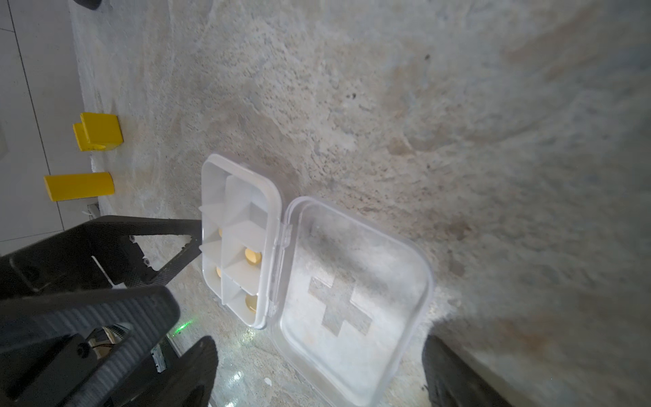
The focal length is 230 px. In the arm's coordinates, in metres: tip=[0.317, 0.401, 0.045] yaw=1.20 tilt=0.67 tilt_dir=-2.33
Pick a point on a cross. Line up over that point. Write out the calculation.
Cross: pixel (340, 307)
Going straight down, the gripper lands at: (350, 309)
Offset right in the image ~ -0.006 m
Offset up in the image ~ -0.001 m
Image right, in the arm's axes = (cos(yaw), sin(yaw)) = (cos(1.20), sin(1.20)) = (0.362, 0.932)
Image up, in the arm's axes = (-sin(yaw), cos(yaw)) = (-0.932, 0.362)
Move = offset right * image right + offset up * image up = -0.006 * (0.362, 0.932) + (-0.001) * (-0.932, 0.362) = (-0.001, -0.006) m
New position = tip + move = (0.317, 0.401) + (-0.001, -0.006) = (0.316, 0.395) m
Distance to move = sqrt((-0.001)**2 + (-0.006)**2) = 0.006 m
Already lined up (within 0.02 m)? 0.006 < 0.02, so yes
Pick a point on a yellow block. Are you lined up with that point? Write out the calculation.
Yellow block: pixel (99, 132)
Going straight down, the gripper lands at: (350, 309)
Offset right in the image ~ -0.301 m
Offset up in the image ~ 0.098 m
Image right, in the arm's axes = (cos(yaw), sin(yaw)) = (cos(1.20), sin(1.20)) = (0.362, 0.932)
Image up, in the arm's axes = (-sin(yaw), cos(yaw)) = (-0.932, 0.362)
Move = offset right * image right + offset up * image up = -0.301 * (0.362, 0.932) + 0.098 * (-0.932, 0.362) = (-0.200, -0.245) m
New position = tip + move = (0.317, 0.401) + (-0.200, -0.245) = (0.117, 0.156) m
Distance to move = sqrt((-0.200)**2 + (-0.245)**2) = 0.316 m
Lined up (within 0.02 m)? 0.316 >= 0.02, so no
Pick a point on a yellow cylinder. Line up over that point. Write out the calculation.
Yellow cylinder: pixel (79, 186)
Going straight down, the gripper lands at: (350, 309)
Offset right in the image ~ -0.380 m
Offset up in the image ~ 0.038 m
Image right, in the arm's axes = (cos(yaw), sin(yaw)) = (cos(1.20), sin(1.20)) = (0.362, 0.932)
Image up, in the arm's axes = (-sin(yaw), cos(yaw)) = (-0.932, 0.362)
Move = offset right * image right + offset up * image up = -0.380 * (0.362, 0.932) + 0.038 * (-0.932, 0.362) = (-0.173, -0.340) m
New position = tip + move = (0.317, 0.401) + (-0.173, -0.340) = (0.144, 0.061) m
Distance to move = sqrt((-0.173)**2 + (-0.340)**2) = 0.381 m
Already lined up (within 0.02 m)? 0.381 >= 0.02, so no
